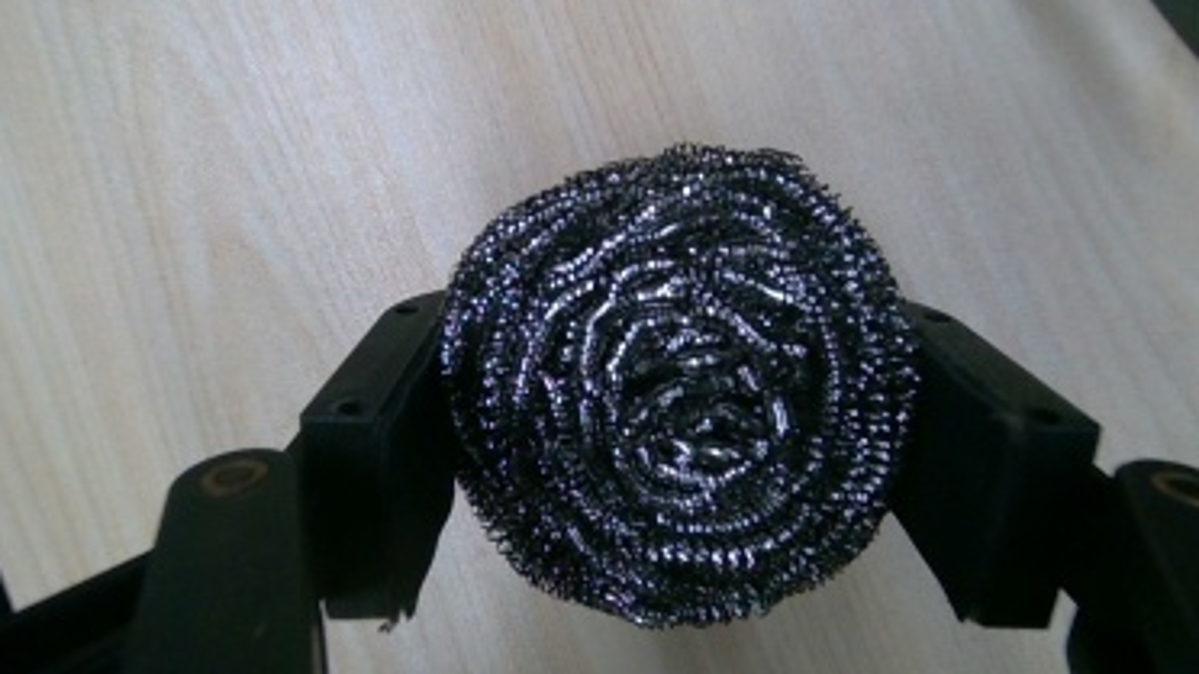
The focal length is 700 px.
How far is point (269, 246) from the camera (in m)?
0.14
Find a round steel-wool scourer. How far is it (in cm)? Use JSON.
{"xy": [681, 340], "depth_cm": 6.3}
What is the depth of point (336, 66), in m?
0.13
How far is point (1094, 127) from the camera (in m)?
0.12
